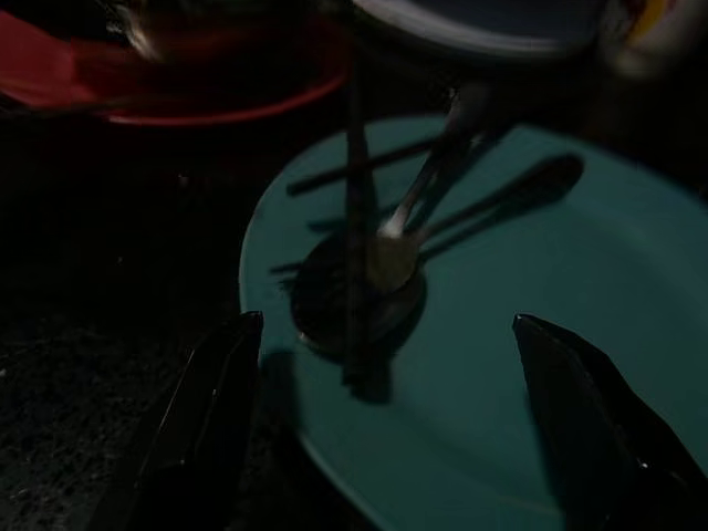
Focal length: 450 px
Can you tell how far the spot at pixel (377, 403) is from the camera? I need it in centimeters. The camera is 11.9 cm from the spot at pixel (377, 403).
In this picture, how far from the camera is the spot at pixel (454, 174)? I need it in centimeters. It's about 20.8 cm away.
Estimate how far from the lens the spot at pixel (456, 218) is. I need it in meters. The spot at pixel (456, 218) sits about 0.187 m away.
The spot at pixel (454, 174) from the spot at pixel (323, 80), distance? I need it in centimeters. That's roughly 9.9 cm.
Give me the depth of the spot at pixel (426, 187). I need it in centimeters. The depth is 19.4 cm.
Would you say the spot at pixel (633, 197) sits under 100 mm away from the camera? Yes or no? no
